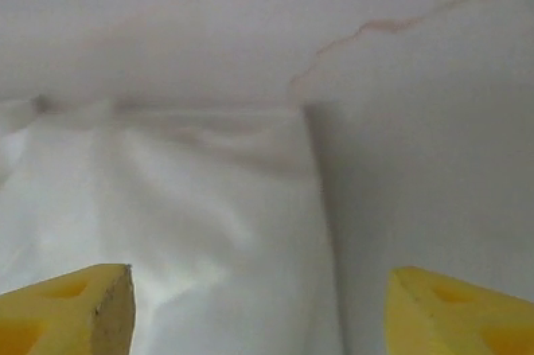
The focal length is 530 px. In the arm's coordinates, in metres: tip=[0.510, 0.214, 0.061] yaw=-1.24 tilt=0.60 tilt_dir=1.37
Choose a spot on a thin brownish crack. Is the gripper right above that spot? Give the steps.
Thin brownish crack: at (429, 15)
Spot straight below the gripper: (336, 222)
Offset right in the picture ≈ 0.017 m
Offset up in the picture ≈ 0.048 m
Picture right, in the arm's axes = (cos(yaw), sin(yaw)) = (cos(-1.24), sin(-1.24)) = (0.325, -0.946)
Picture up, in the arm's axes = (-sin(yaw), cos(yaw)) = (0.946, 0.325)
Move = offset right * picture right + offset up * picture up = 0.017 * (0.325, -0.946) + 0.048 * (0.946, 0.325) = (0.051, 0.000) m
Target = tip + move = (0.510, 0.214) + (0.051, 0.000) = (0.561, 0.214) m
Distance to move = sqrt(0.051^2 + 0.000^2) = 0.051 m
Lined up (within 0.02 m)? 0.051 >= 0.02, so no
